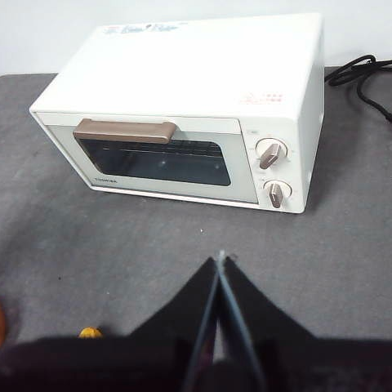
Measured from the camera, the oven at (190, 106) is 42.1 centimeters away.
The depth of the spot at pixel (19, 277) is 59.6 centimeters.
Looking at the spot at pixel (39, 62) and the spot at pixel (286, 161), what sits nearer the lens is the spot at pixel (286, 161).
From the camera's viewpoint, the farther of the spot at pixel (201, 371) and the spot at pixel (179, 147) is the spot at pixel (179, 147).
